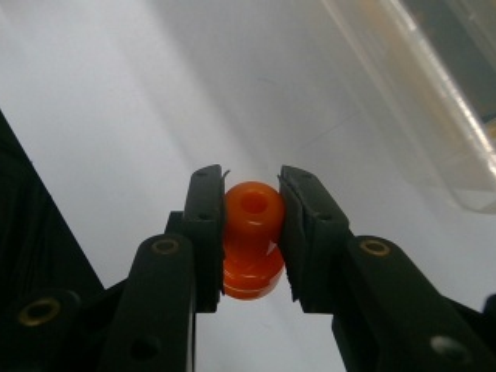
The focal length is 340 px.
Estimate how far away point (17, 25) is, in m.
0.315
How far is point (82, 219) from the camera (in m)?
0.307
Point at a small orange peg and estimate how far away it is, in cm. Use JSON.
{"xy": [253, 236], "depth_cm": 9.2}
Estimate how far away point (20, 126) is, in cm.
31.2
